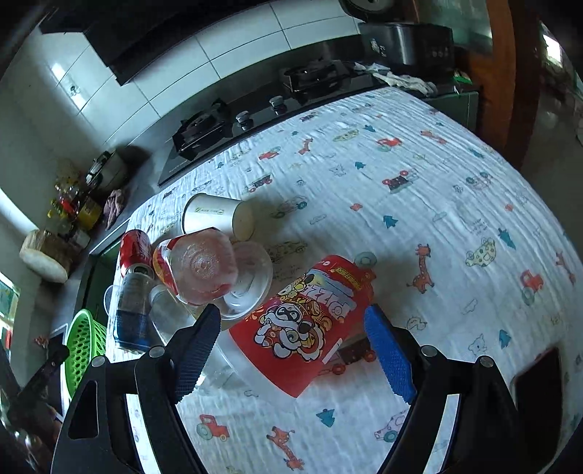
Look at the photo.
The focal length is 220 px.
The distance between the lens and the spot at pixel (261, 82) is 0.759 m.
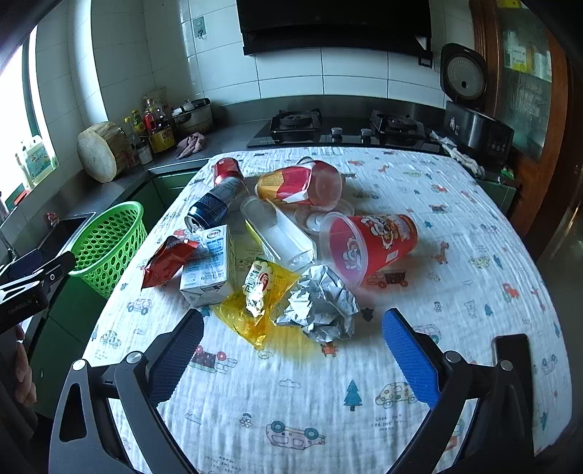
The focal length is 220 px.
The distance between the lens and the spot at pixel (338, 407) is 0.172 m.
